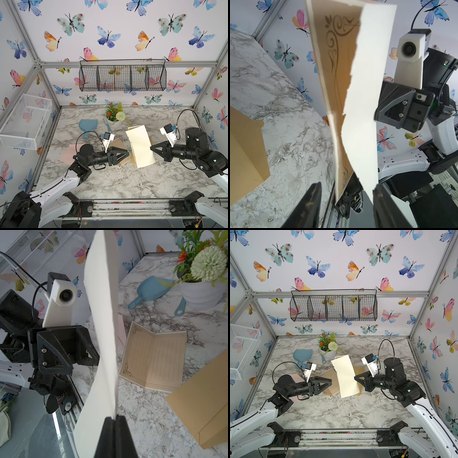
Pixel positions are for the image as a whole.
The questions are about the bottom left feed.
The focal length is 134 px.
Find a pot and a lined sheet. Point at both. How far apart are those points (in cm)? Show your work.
Pot: at (203, 292), depth: about 35.3 cm
Lined sheet: at (152, 358), depth: about 42.8 cm
Difference in the image plane: about 20.2 cm
Depth difference = 42.8 - 35.3 = 7.5 cm
Total distance = sqrt(difference in the image plane^2 + depth difference^2) = sqrt(20.2^2 + 7.5^2) = 21.5 cm
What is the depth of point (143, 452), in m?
0.321
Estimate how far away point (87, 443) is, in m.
0.140
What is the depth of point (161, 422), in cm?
33.3
